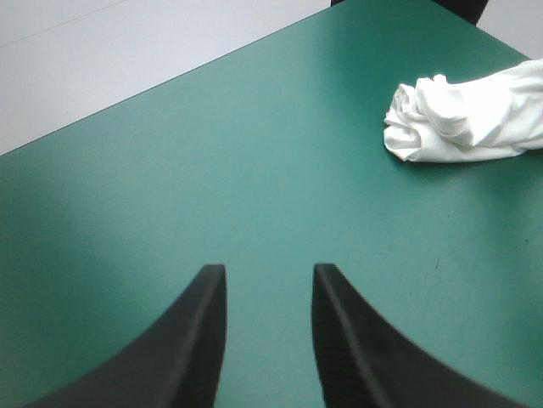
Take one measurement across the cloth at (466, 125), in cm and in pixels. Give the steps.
Real span ≈ 11.7 cm
Endpoints: (461, 83), (471, 161)
Span in the image = √((471 − 461)² + (161 − 83)²) = 79 px
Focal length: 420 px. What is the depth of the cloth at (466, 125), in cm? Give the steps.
Distance = focal length × real span / span in the image = 420 × 11.7 / 79 = 62.2 cm
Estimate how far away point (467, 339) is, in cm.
47.9
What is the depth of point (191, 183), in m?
0.618
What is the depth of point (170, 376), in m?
0.066
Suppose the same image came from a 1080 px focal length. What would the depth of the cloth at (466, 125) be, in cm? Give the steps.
Distance = focal length × real span / span in the image = 1080 × 11.7 / 79 = 159.9 cm
